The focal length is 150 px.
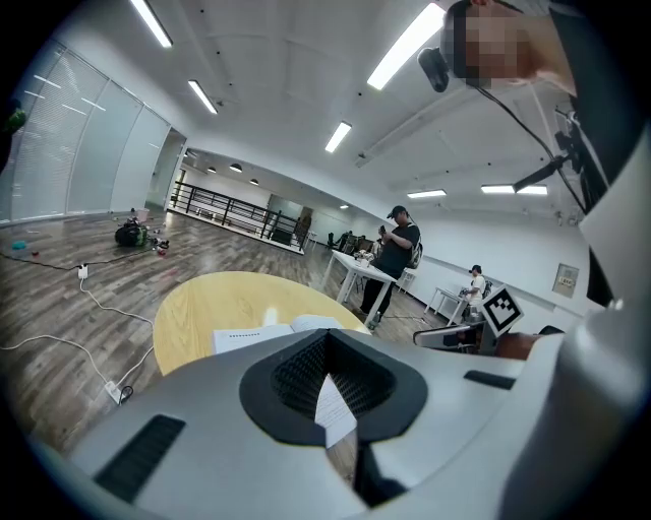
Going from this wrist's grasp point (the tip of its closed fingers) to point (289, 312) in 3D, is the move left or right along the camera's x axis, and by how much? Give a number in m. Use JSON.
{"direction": "left", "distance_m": 0.117}

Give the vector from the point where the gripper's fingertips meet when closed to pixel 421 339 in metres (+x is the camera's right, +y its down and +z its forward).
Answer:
(0.182, 0.111, 0.144)

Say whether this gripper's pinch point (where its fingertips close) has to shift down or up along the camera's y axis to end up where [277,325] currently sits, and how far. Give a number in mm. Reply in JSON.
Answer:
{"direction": "down", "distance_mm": 108}

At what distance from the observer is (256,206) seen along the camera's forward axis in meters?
4.432

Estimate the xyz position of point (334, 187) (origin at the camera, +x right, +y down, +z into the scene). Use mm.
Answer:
(267, -2214, 4619)

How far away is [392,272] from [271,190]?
16.326 feet

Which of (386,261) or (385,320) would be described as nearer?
(386,261)

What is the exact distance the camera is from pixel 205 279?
40.1cm

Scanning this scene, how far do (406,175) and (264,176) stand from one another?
4627 millimetres

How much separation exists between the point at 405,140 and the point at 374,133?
2.376ft

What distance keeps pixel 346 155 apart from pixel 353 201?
4.837 feet

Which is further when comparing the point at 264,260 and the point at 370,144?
the point at 370,144

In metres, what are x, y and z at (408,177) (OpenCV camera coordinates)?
(2.425, -2.352, 3.905)

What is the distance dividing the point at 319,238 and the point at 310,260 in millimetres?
1547

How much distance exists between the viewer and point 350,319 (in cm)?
53.0

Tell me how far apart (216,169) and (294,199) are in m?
3.284

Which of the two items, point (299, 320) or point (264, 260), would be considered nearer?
point (299, 320)

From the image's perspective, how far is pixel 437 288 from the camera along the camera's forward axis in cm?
330.3

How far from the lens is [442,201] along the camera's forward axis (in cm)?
402.2

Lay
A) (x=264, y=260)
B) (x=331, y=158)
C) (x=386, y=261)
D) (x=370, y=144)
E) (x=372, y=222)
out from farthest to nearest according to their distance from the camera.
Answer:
(x=372, y=222)
(x=331, y=158)
(x=370, y=144)
(x=264, y=260)
(x=386, y=261)

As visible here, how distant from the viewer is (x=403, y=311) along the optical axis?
3077 mm

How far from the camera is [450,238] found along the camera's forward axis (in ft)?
12.925

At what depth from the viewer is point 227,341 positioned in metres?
0.233

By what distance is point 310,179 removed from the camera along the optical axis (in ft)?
14.387

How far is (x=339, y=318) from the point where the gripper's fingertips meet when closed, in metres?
0.434

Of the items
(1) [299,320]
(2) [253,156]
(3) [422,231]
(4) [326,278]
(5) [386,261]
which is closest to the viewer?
(1) [299,320]

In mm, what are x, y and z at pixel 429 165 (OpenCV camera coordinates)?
(2512, -2232, 2972)
